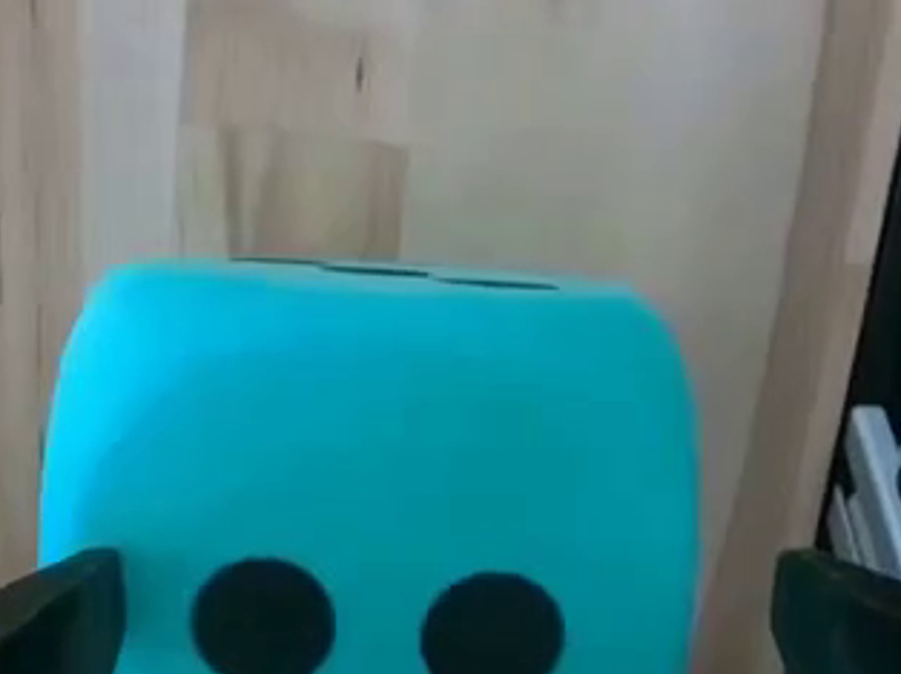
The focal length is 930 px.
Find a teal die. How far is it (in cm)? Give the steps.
Position in the image: (374, 443)
Opposite edges: (124, 580), (695, 580)
Apparent span = 695 − 124 = 571 px
Real span ≈ 6.5 cm
Depth = focal length × real span ÷ apparent span = 930 × 6.5 ÷ 571 = 10.6 cm
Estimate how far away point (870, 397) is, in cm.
19.1
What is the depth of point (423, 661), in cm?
10.5
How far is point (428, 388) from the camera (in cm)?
10.1
